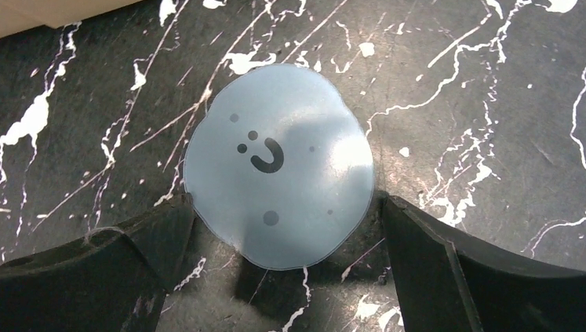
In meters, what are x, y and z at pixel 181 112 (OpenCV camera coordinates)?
(-0.050, -0.024, 0.153)

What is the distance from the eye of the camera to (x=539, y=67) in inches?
5.80

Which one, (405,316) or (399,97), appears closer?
(405,316)

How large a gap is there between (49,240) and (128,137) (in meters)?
0.060

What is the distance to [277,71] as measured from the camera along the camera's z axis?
15.0cm

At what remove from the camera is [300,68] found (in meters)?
0.150

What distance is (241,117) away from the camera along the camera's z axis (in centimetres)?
15.2

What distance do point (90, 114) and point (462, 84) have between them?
16.7 cm

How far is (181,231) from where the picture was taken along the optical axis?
13.7cm

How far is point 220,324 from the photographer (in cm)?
15.8

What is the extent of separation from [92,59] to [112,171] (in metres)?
0.051

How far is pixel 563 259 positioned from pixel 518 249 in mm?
22

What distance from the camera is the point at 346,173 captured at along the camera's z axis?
0.151 metres

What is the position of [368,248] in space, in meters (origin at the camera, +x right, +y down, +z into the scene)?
(0.034, 0.037, 0.154)

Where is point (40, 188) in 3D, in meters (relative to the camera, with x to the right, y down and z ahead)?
(-0.115, 0.010, 0.157)

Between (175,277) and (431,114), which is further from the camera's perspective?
(431,114)

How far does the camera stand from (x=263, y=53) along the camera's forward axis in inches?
5.94

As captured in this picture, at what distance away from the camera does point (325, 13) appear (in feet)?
0.489

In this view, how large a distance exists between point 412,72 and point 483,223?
0.248 ft

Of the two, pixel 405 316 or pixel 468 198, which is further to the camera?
pixel 468 198
